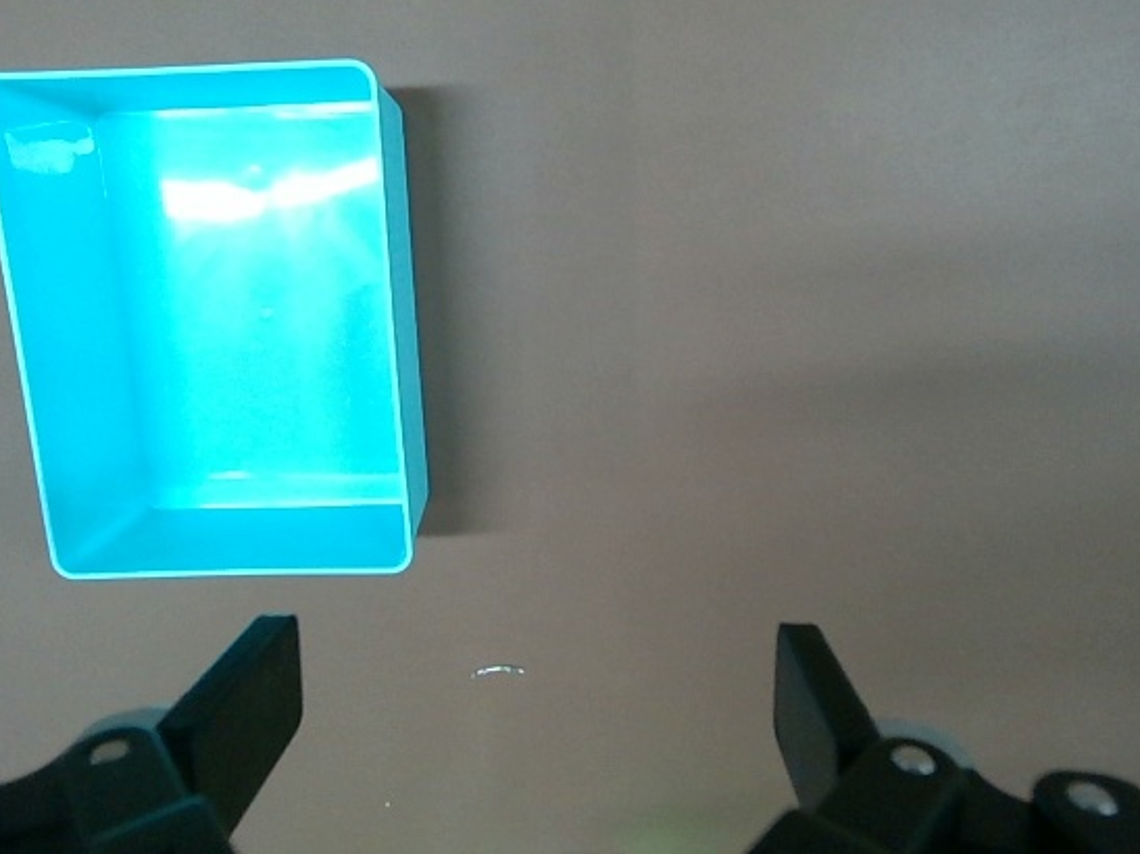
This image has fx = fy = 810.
the teal bin width across: 25.8 centimeters
deeper of the tiny white scrap and the teal bin: the tiny white scrap
